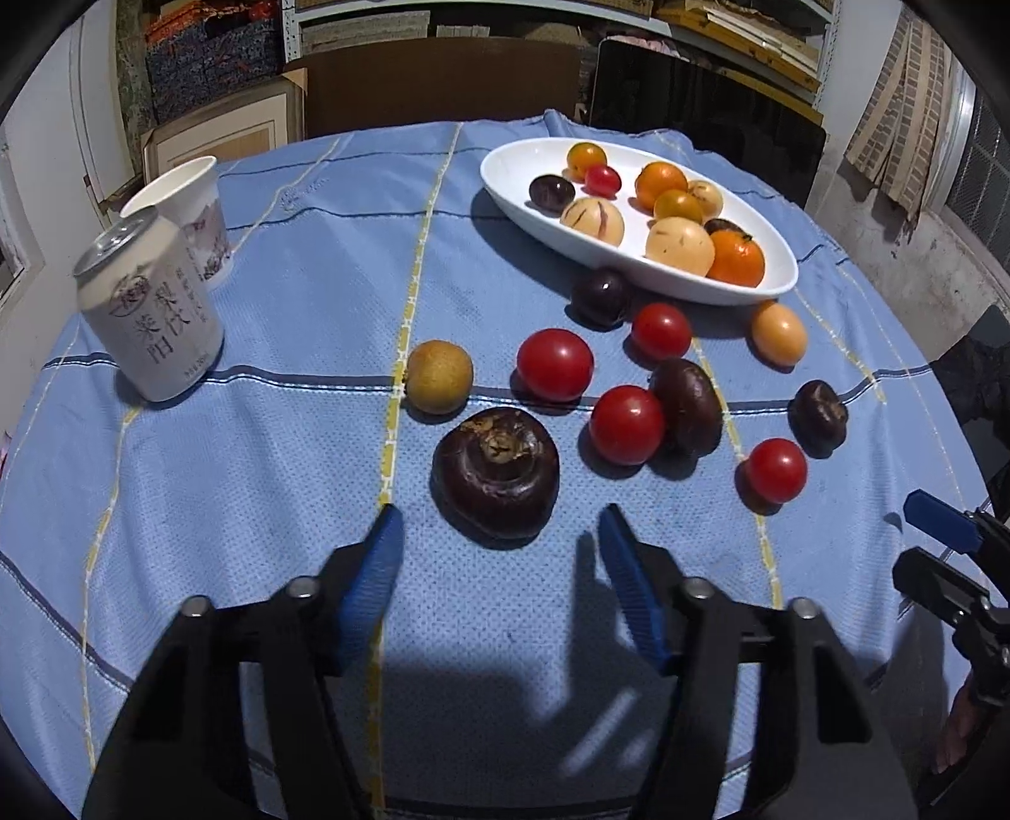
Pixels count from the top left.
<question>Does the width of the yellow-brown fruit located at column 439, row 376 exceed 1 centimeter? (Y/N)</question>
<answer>Y</answer>
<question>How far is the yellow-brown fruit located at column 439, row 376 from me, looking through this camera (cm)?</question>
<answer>14.4 centimeters</answer>
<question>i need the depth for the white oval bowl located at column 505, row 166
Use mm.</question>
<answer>265 millimeters</answer>
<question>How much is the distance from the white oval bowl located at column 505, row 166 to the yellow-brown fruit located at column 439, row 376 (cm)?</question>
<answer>22.3 centimeters</answer>
